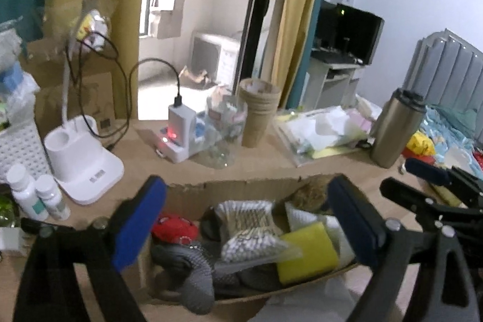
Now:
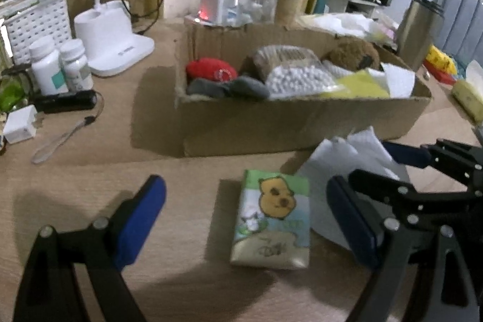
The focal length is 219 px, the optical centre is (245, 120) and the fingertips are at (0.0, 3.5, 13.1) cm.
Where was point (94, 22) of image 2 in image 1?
[64, 151]
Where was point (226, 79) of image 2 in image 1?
[186, 244]
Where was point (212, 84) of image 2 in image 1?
[173, 252]
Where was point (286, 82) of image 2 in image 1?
[240, 252]
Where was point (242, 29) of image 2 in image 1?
[202, 187]
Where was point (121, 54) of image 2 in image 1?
[93, 180]
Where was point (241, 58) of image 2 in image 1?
[203, 209]
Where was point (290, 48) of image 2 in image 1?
[248, 208]
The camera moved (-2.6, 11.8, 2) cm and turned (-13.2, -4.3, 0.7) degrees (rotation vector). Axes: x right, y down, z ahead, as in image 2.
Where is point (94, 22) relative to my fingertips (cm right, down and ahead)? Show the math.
Match in image 1: (64, 151)
Lens distortion: too large to triangulate
Estimated depth ≈ 21.0 cm
Right of the camera ≈ -19.2 cm
Down from the camera ≈ -12.4 cm
Offset = (right, down, depth) − fingertips = (-19.2, -12.4, 21.0) − (0.0, 3.5, 13.1) = (-19.2, -15.9, 7.9) cm
Would the fingertips close on that exact spot? no
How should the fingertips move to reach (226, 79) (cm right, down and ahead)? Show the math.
Match in image 1: (186, 244)
Lens distortion: too large to triangulate
Estimated depth ≈ 20.3 cm
Right of the camera = (x − centre x) × depth / focal length = (226 − 245) × 20.3 / 219 = -1.8 cm
Down from the camera = (y − centre y) × depth / focal length = (79 − 120) × 20.3 / 219 = -3.8 cm
Offset = (right, down, depth) − fingertips = (-1.8, -3.8, 20.3) − (0.0, 3.5, 13.1) = (-1.8, -7.3, 7.2) cm
Would the fingertips close on that exact spot? no
